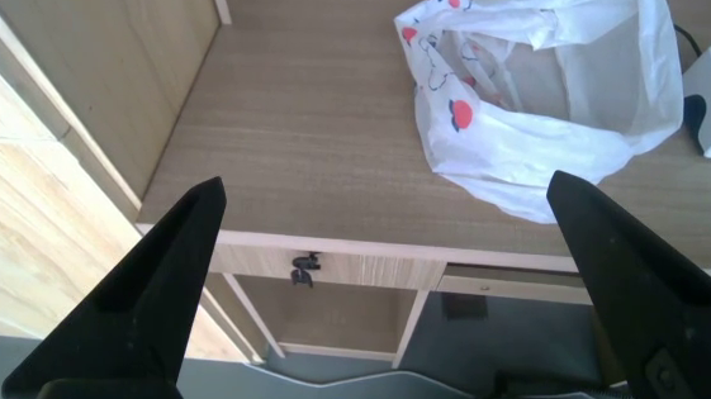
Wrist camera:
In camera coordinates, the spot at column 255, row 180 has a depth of 17.0 inches.
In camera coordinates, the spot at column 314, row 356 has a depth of 39.7 inches.
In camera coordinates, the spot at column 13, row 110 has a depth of 11.3 inches.
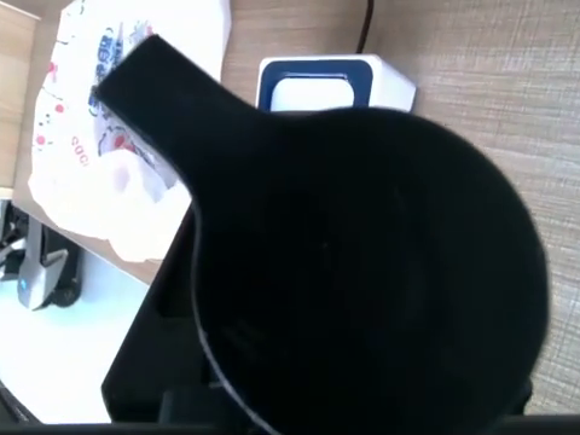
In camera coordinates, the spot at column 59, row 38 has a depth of 18.0 inches.
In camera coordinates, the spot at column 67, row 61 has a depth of 17.8 inches.
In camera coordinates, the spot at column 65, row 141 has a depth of 17.7 inches.
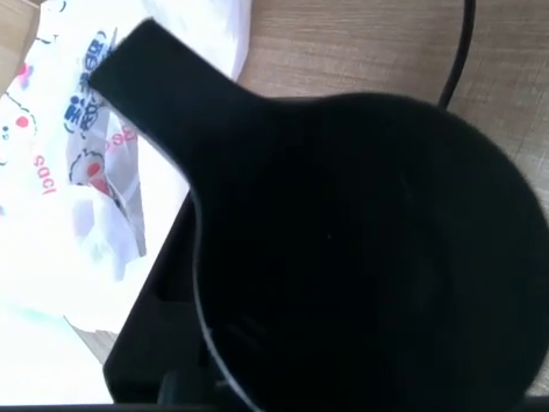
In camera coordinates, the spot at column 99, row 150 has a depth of 14.5 inches.
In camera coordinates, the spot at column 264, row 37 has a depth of 11.0 inches.
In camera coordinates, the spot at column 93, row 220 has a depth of 13.1 inches.
